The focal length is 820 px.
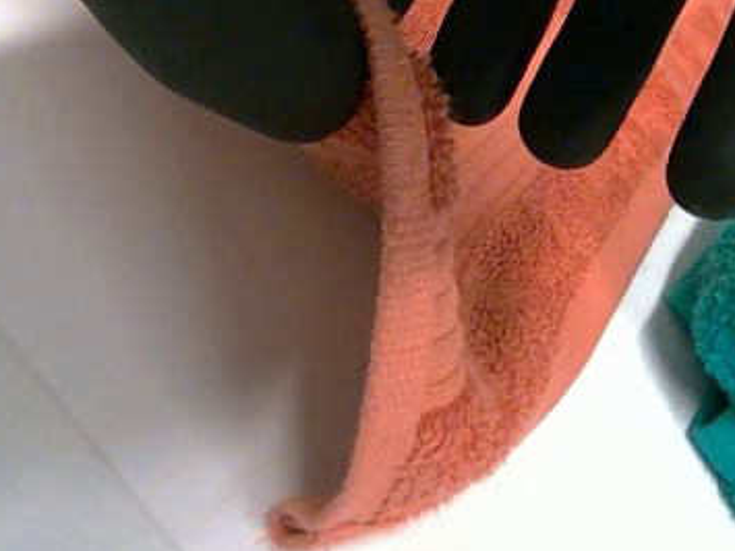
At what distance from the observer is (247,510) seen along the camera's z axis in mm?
144

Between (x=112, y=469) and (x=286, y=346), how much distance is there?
36mm

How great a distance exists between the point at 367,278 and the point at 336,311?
0.036 ft

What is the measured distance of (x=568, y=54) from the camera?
123 mm

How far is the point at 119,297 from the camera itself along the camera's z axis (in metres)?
0.142

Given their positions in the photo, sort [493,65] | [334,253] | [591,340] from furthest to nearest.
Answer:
[591,340], [334,253], [493,65]

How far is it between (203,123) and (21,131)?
32mm

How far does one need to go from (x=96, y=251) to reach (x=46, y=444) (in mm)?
31

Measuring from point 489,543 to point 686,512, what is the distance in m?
0.072

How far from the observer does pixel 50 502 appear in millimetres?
128

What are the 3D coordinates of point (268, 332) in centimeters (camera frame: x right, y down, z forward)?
(-1.8, 1.0, 15.4)

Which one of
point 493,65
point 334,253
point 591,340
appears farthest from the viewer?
point 591,340

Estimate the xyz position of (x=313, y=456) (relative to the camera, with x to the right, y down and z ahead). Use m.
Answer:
(-0.009, 0.032, 0.153)

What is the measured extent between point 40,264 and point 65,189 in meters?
0.014

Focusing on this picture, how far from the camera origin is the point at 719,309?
0.667ft

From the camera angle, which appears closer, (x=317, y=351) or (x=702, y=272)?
(x=317, y=351)

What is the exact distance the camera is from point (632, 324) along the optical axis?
0.763ft

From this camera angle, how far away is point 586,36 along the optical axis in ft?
0.397

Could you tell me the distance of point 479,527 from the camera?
0.172 m

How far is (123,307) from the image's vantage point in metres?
0.142

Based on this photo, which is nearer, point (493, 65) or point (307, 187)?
point (493, 65)

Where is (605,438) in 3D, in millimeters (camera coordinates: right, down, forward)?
(60, 41, 206)

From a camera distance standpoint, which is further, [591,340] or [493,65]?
[591,340]
